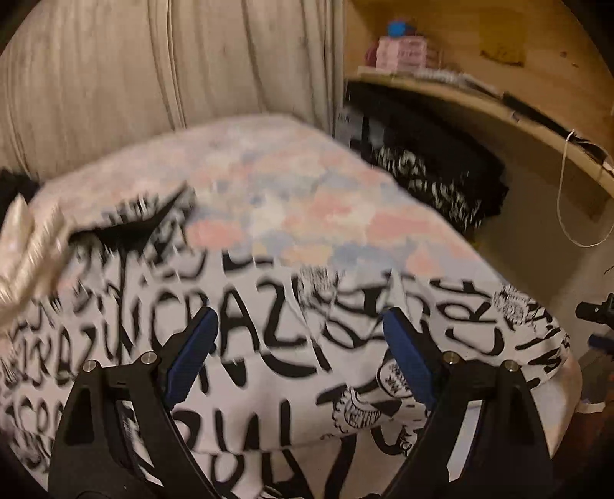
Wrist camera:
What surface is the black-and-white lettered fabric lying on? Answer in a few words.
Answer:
A bed with a pastel patterned cover
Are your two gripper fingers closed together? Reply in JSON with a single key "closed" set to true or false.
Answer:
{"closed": false}
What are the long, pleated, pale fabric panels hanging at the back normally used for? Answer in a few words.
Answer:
Covering a window
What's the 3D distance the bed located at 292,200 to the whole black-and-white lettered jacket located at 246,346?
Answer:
Looks like 12.9 in.
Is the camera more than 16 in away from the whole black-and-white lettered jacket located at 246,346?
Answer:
no
